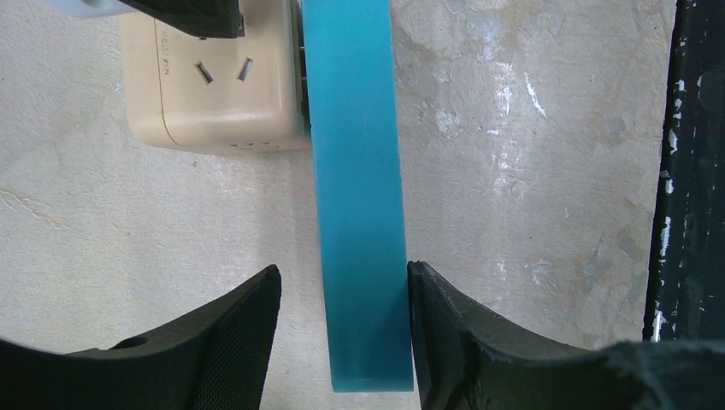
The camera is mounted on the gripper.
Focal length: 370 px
Question: To crop this photo so the white plug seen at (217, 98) is cut out but the blue block seen at (348, 42) stays in, which side should be trimmed: right or left?
Answer: Left

Question: Pulling a string tight with the blue block seen at (348, 42) as the anchor and the white plug as the far end, which way does it stretch in the image, right or left?
Answer: Left

